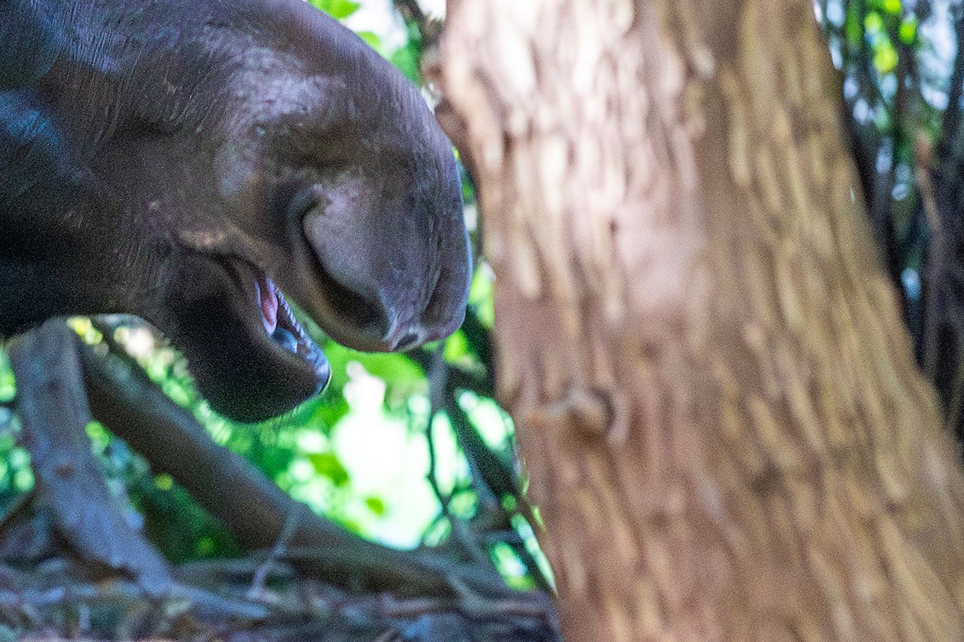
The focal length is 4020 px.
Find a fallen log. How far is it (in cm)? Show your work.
Pixel: (250, 489)
Edge pixels: (81, 365), (465, 599)
Size in the image = √((465 − 81)² + (599 − 365)²) = 450 px
Real size ≈ 45.0 cm
Distance = focal length × real size / size in the image = 4020 × 45.0 / 450 = 402.0 cm
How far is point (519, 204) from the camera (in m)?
2.082
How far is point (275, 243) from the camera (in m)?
2.735
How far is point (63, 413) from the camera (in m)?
3.951
